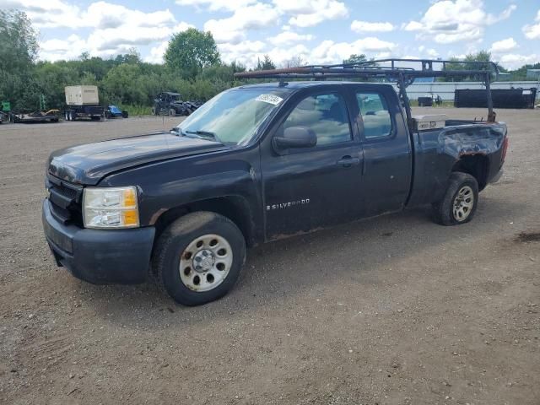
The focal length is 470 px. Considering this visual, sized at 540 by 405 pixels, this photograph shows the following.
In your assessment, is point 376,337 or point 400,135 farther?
point 400,135

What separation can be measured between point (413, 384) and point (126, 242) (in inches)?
86.8

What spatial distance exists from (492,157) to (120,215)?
4.95m

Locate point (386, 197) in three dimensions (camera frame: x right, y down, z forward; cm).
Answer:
(129, -5, 512)

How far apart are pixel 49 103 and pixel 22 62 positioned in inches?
288

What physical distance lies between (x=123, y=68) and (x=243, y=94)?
52.4 m

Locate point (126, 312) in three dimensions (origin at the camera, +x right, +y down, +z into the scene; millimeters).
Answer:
(-1174, 904, 3818)

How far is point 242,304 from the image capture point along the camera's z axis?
395cm

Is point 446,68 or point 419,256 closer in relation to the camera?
point 419,256

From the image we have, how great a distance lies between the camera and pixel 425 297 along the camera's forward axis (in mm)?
4035

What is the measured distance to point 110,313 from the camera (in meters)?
3.80

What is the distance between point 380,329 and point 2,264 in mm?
3759

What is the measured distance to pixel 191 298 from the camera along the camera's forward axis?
12.5ft

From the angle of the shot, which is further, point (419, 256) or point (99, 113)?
point (99, 113)

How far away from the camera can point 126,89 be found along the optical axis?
47.0 metres

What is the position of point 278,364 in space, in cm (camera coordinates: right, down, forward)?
(5, 109, 311)

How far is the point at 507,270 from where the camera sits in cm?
462

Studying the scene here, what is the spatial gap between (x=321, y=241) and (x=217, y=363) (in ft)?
8.44

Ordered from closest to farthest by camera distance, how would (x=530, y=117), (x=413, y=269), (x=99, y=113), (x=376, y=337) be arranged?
(x=376, y=337) < (x=413, y=269) < (x=530, y=117) < (x=99, y=113)

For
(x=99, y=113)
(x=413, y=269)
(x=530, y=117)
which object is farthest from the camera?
(x=99, y=113)

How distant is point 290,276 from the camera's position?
4512 mm

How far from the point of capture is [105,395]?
9.30 ft

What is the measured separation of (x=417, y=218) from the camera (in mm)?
6367
